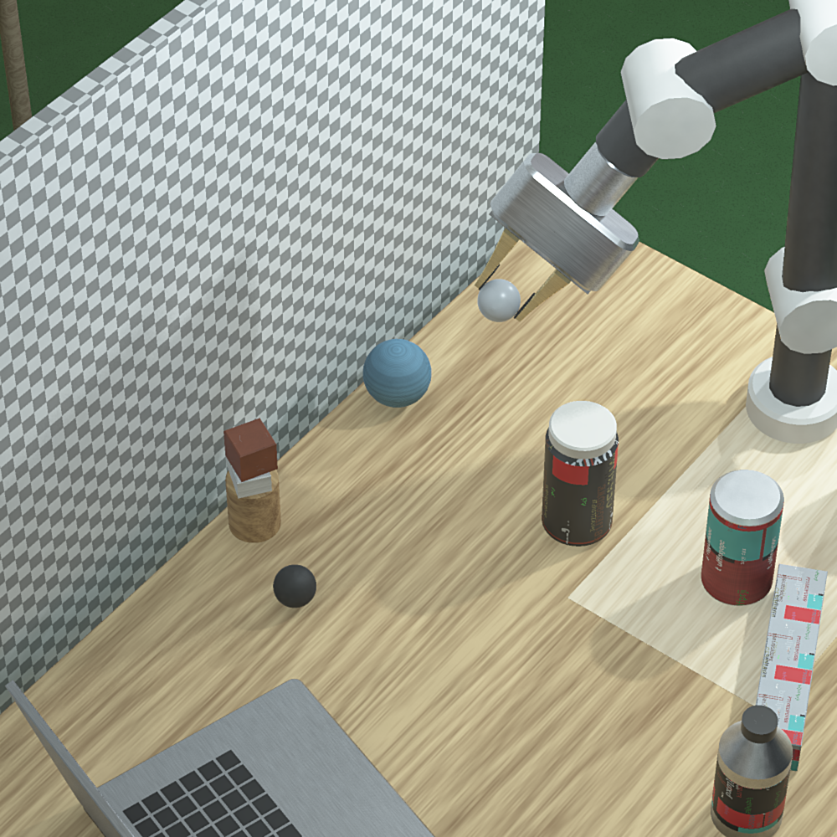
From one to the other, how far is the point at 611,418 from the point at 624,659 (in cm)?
21.8

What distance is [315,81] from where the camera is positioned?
8.468 feet

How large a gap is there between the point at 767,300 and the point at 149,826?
182.6 centimetres

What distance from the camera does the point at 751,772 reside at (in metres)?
2.412

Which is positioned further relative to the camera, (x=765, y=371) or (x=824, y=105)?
(x=765, y=371)

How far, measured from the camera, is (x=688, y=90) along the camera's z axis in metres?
2.491

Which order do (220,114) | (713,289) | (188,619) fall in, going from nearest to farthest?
1. (220,114)
2. (188,619)
3. (713,289)

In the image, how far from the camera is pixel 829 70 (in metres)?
2.446

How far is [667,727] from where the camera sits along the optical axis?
8.415 ft

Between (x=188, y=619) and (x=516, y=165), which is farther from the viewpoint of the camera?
(x=516, y=165)

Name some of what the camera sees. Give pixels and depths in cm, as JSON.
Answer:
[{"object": "ball", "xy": [499, 300], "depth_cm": 264.8}, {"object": "box", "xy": [792, 649], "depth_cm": 257.4}]

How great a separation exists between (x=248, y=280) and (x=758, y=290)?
5.160 feet

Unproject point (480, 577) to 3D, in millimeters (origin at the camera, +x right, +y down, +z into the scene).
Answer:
(57, 146, 2680)

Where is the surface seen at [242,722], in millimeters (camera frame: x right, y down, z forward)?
(-155, 268, 2554)

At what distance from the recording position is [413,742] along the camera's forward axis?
255.5cm

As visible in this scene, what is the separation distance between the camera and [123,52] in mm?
2346

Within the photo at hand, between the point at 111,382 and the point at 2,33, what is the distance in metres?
1.530

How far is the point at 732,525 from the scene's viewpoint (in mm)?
2572
